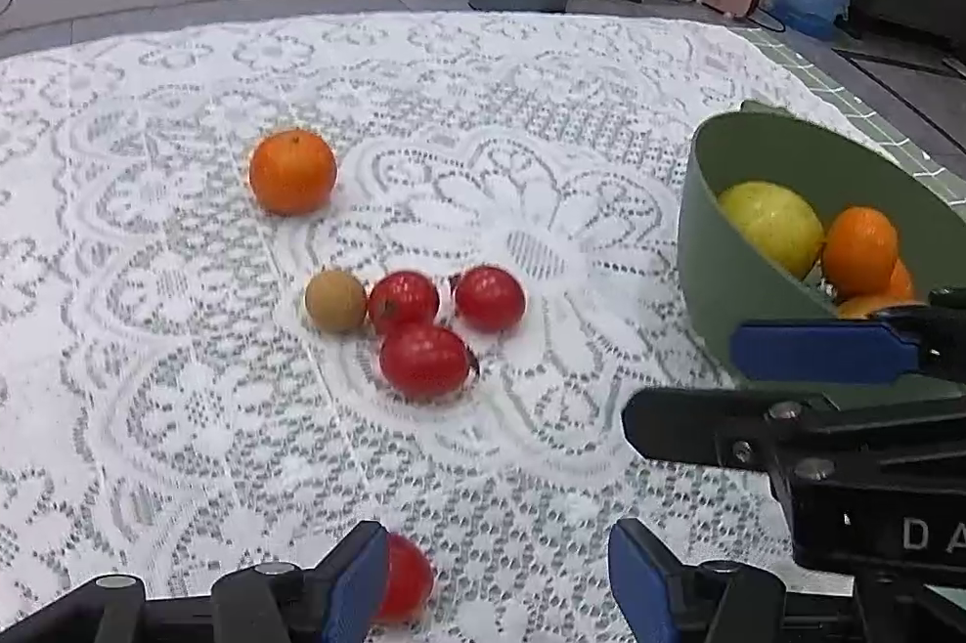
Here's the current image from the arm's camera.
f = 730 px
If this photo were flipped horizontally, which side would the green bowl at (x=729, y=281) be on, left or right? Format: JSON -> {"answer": "left"}
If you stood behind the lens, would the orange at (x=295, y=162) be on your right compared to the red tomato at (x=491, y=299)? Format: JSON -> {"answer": "no"}
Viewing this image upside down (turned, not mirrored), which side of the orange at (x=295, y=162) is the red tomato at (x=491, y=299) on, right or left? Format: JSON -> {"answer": "left"}
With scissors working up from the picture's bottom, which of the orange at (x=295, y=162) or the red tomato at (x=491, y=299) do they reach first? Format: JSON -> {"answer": "the red tomato"}
